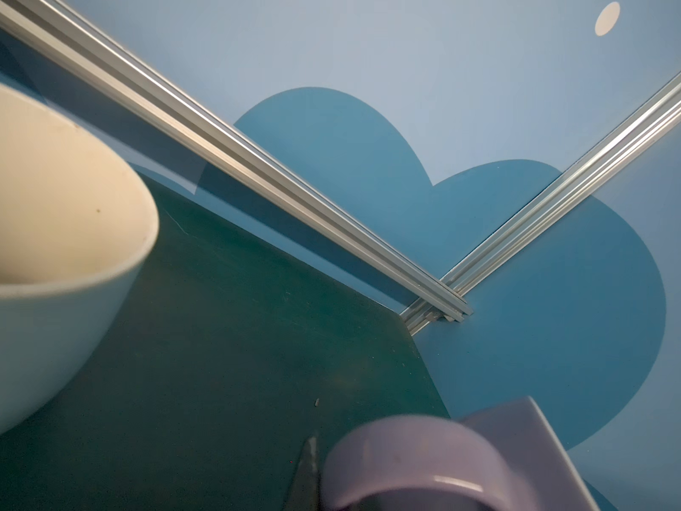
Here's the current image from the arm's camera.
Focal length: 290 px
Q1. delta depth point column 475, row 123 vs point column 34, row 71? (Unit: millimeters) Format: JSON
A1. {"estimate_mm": 138}

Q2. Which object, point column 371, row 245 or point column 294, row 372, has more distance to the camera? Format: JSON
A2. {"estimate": "point column 371, row 245"}

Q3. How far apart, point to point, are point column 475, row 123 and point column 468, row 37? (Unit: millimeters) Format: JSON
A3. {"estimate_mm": 84}

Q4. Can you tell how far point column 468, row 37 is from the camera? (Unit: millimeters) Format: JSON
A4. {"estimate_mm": 307}

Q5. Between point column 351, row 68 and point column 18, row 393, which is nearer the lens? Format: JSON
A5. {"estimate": "point column 18, row 393"}

